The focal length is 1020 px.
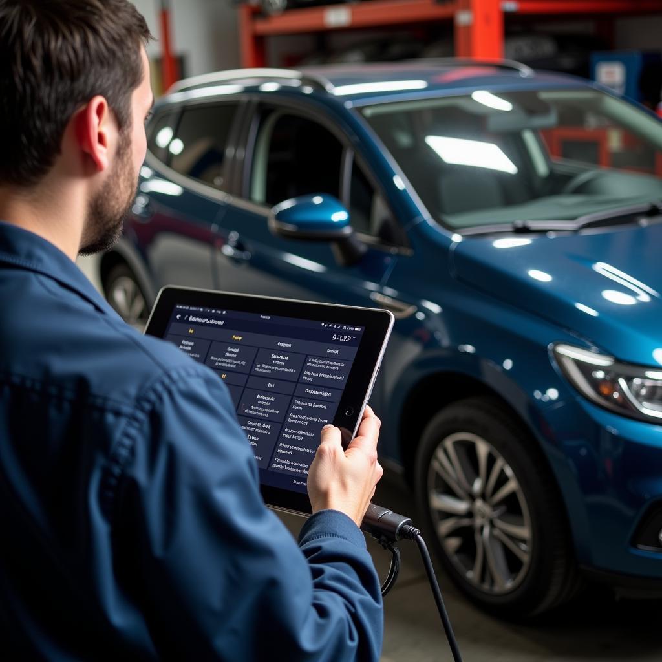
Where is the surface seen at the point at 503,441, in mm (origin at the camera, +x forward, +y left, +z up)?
(2541, -429, -274)

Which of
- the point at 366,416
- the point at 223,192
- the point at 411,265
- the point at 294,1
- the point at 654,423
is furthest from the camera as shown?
the point at 294,1

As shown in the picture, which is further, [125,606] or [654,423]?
[654,423]

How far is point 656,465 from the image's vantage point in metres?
2.26

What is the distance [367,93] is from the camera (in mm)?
3312

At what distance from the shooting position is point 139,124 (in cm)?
108

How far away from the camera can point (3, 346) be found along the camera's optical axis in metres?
0.90

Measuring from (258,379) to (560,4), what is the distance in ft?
16.8

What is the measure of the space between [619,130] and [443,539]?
172cm

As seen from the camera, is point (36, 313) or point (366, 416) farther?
point (366, 416)

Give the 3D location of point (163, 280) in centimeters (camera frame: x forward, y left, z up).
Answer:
(400, 66, 20)

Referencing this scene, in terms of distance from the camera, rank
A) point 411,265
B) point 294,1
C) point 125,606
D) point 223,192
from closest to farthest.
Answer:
point 125,606 < point 411,265 < point 223,192 < point 294,1

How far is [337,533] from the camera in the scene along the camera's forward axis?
3.72 ft

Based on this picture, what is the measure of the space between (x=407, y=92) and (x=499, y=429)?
130 centimetres

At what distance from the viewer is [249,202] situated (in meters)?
3.56

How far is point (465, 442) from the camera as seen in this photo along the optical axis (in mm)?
2711

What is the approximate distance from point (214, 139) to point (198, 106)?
0.27 m

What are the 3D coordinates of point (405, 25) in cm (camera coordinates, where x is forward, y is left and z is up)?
(781, -57, 234)

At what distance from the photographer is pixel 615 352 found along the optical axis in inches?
91.4

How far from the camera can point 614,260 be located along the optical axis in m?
2.63

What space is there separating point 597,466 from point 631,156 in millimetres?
1855

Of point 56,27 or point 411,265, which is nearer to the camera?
point 56,27

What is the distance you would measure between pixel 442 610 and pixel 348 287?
170 centimetres
